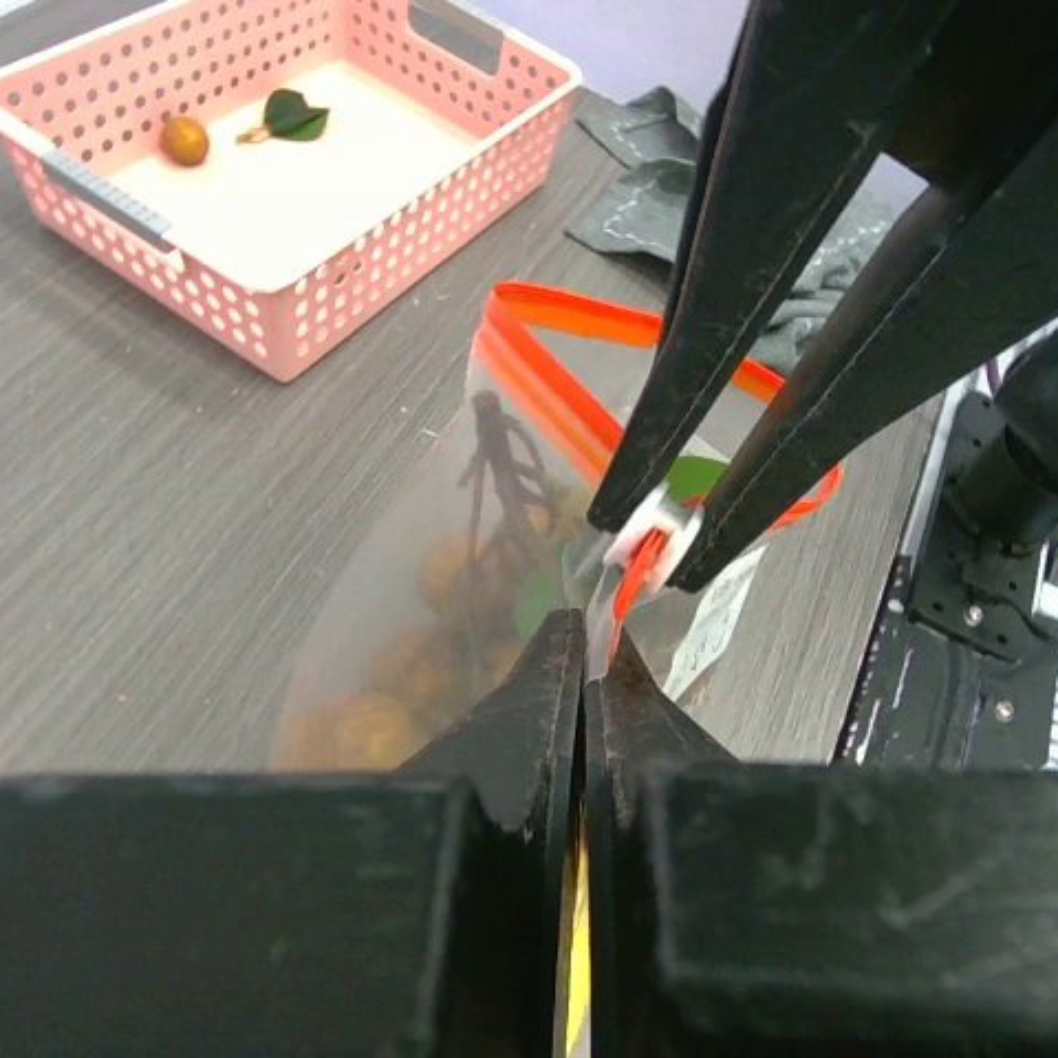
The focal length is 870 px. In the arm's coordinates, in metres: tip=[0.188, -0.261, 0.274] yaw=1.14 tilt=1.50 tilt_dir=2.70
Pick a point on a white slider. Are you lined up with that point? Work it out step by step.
White slider: pixel (646, 523)
Spot straight below the gripper: (459, 926)
Offset right in the picture: about 0.005 m
Offset up in the picture: about 0.002 m
Picture right, in the arm's axes = (cos(yaw), sin(yaw)) = (cos(1.14), sin(1.14)) = (0.418, 0.909)
Picture up, in the arm's axes = (-sin(yaw), cos(yaw)) = (-0.909, 0.418)
Move = offset right * picture right + offset up * picture up = 0.005 * (0.418, 0.909) + 0.002 * (-0.909, 0.418) = (0.000, 0.005) m
Goal = tip + move = (0.188, -0.261) + (0.000, 0.005) = (0.188, -0.256) m
Length of the move = sqrt(0.000^2 + 0.005^2) = 0.005 m
Lined up (within 0.02 m)? 0.005 < 0.02, so yes
